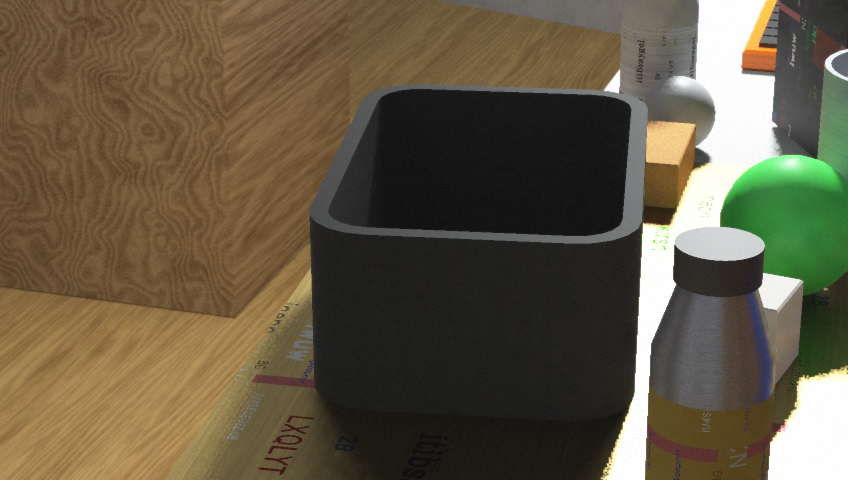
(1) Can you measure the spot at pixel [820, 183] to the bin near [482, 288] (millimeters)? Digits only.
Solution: 193
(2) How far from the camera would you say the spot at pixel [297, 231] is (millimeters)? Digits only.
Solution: 3393
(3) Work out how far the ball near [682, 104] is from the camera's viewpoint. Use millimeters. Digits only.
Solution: 1093
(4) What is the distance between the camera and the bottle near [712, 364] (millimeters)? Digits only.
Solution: 645
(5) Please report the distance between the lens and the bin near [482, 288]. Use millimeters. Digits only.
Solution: 789
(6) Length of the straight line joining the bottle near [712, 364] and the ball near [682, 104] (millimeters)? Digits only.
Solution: 465
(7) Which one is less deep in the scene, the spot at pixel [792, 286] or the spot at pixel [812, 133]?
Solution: spot at pixel [792, 286]
